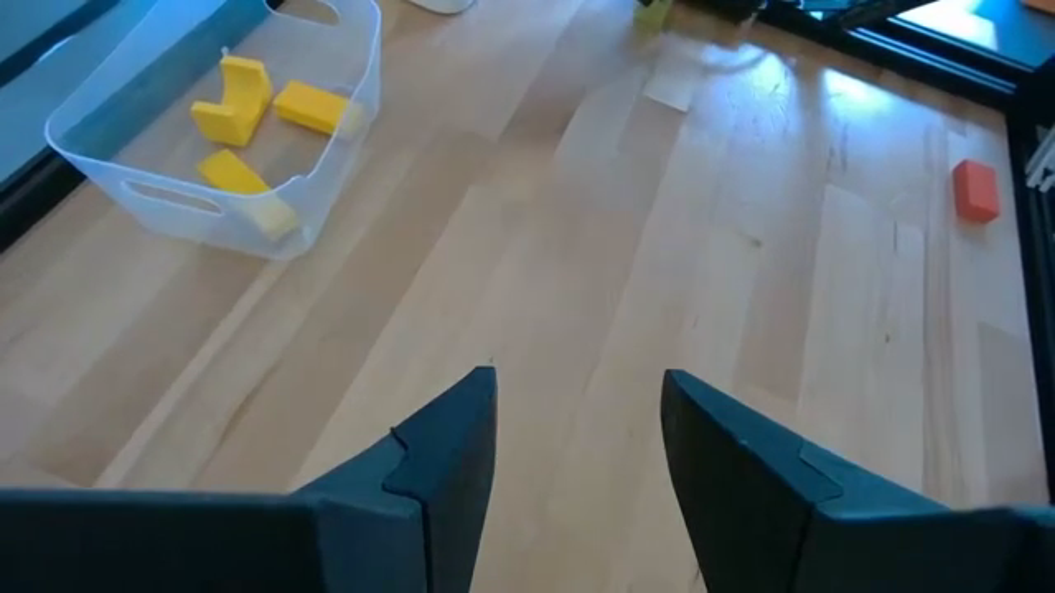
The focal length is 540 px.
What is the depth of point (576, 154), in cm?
45.3
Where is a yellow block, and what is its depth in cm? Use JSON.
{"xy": [228, 117], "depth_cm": 38.0}
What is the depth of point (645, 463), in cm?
33.7
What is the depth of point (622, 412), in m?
0.351
